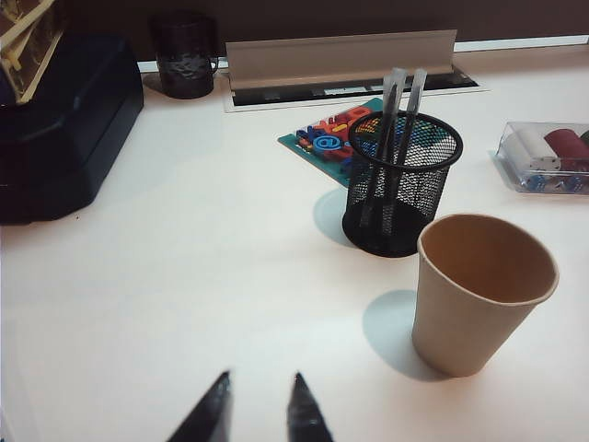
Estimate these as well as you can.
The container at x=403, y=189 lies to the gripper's right.
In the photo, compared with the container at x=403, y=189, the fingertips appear lower.
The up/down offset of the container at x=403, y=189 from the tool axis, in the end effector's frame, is 5.4cm down.
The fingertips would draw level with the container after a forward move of 22.9cm.
